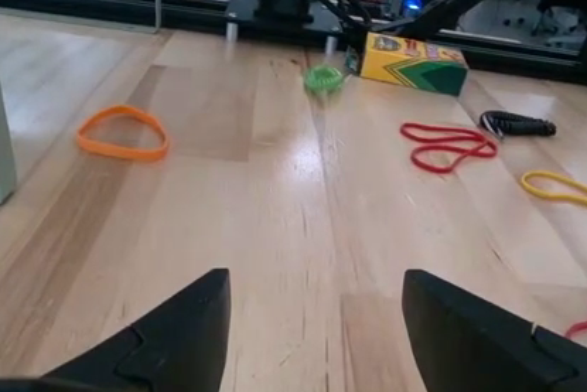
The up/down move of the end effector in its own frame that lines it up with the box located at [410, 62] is 4.2 cm up.
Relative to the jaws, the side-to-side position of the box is 11.2 cm to the right.
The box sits 42.7 cm from the camera.
